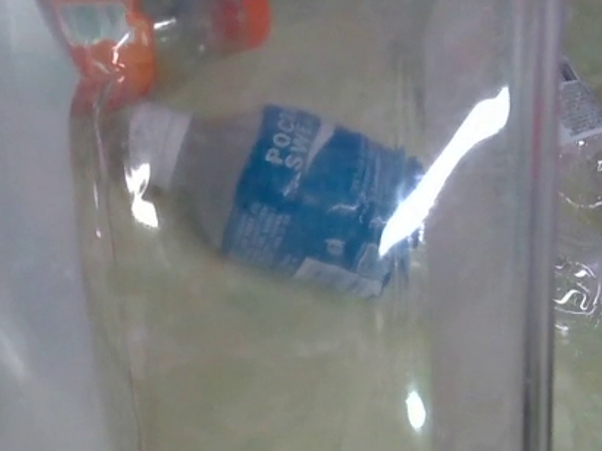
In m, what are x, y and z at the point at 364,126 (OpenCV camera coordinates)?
(0.033, -0.051, 0.306)

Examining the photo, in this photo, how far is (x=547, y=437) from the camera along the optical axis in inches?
10.45

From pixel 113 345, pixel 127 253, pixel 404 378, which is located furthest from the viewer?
pixel 404 378

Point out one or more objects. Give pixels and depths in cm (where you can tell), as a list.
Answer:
- blue-label bottle (307, 205): 20.8 cm
- orange-label bottle (95, 29): 20.3 cm
- clear bottle (241, 351)

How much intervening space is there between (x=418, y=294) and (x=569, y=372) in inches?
4.17

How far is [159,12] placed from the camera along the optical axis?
24.1cm

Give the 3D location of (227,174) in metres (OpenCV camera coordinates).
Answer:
(-0.027, -0.018, 0.211)

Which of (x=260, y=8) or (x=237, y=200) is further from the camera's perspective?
(x=260, y=8)

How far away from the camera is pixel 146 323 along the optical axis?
0.214m

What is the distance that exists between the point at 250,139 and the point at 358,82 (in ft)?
0.427

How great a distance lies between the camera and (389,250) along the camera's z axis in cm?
22.2

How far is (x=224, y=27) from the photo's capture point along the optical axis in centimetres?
25.3

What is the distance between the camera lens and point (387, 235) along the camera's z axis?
218 mm

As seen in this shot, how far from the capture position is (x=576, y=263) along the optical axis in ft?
0.786

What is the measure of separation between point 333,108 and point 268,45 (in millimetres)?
47

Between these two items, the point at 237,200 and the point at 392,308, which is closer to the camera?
the point at 237,200

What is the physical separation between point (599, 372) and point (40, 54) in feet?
0.986

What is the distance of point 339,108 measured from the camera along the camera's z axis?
306mm
